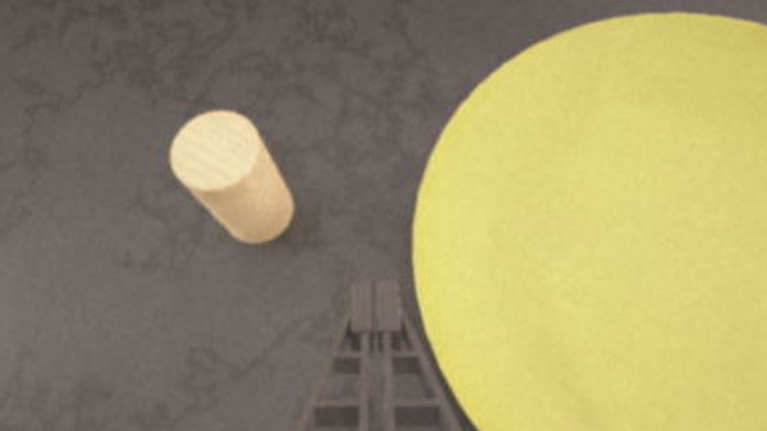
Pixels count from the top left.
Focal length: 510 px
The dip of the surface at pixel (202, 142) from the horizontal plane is 0 deg.
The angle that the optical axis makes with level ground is 67 deg.
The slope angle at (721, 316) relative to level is 0 deg.
